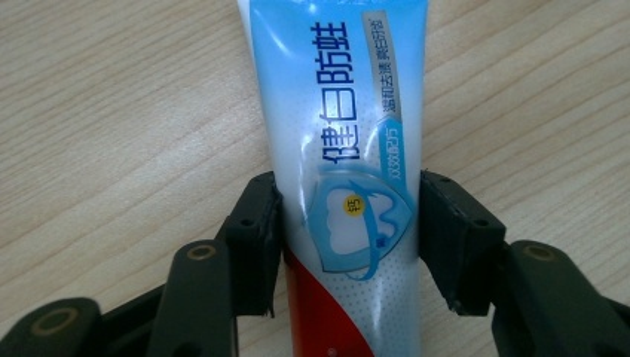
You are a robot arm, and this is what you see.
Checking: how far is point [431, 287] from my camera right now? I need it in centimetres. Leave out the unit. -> 11.4
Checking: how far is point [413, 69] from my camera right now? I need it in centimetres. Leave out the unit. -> 7.9
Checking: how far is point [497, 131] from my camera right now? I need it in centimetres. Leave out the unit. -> 10.9
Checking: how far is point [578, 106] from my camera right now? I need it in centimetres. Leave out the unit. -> 10.8
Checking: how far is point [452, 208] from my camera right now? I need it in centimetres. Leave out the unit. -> 7.3
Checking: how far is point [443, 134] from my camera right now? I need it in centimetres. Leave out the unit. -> 10.9
